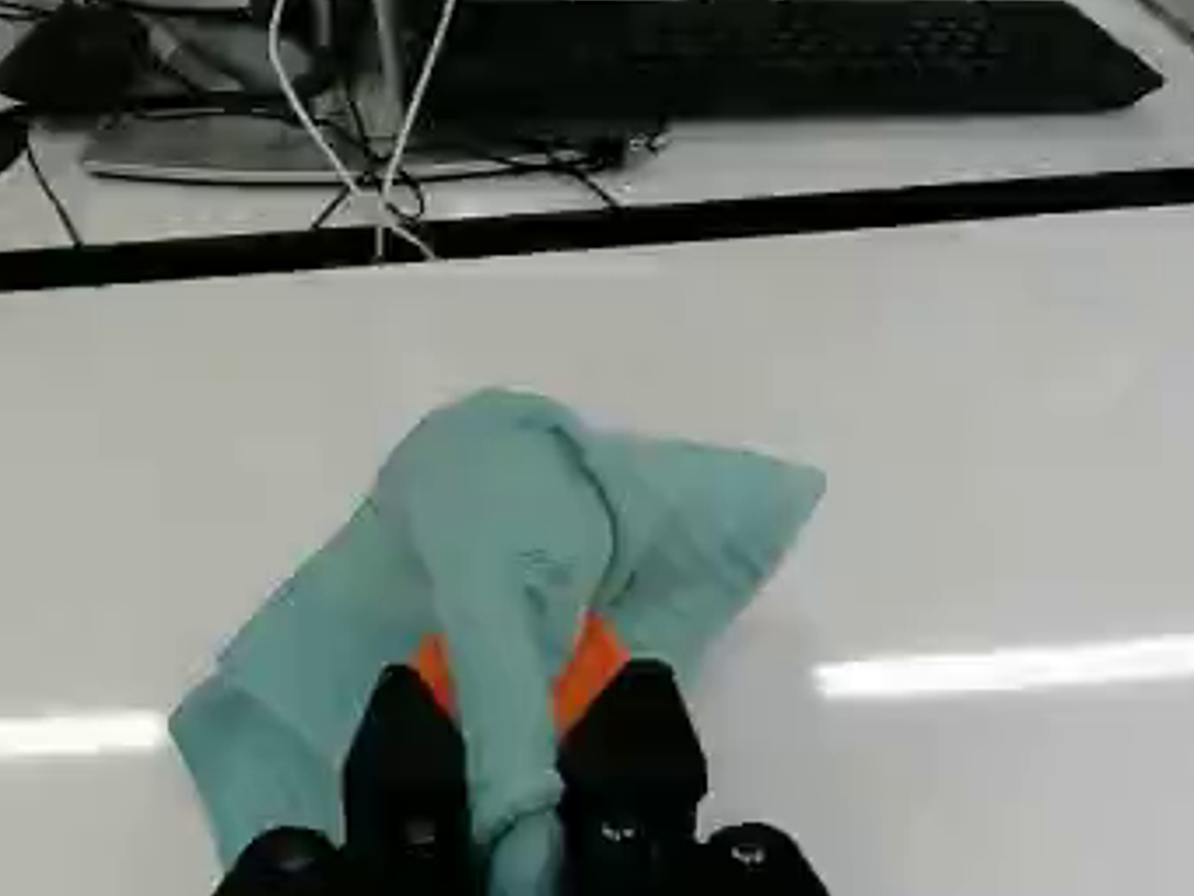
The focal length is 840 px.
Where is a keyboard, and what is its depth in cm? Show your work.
Pixel: (526, 61)
Endpoints: (439, 65), (1135, 59)
Size in the image = √((1135 - 439)² + (65 - 59)²) = 696 px
Real size ≈ 41.5 cm
Distance = focal length × real size / size in the image = 840 × 41.5 / 696 = 50.1 cm
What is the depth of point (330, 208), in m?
0.449
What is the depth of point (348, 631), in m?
0.198
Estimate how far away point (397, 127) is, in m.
0.465
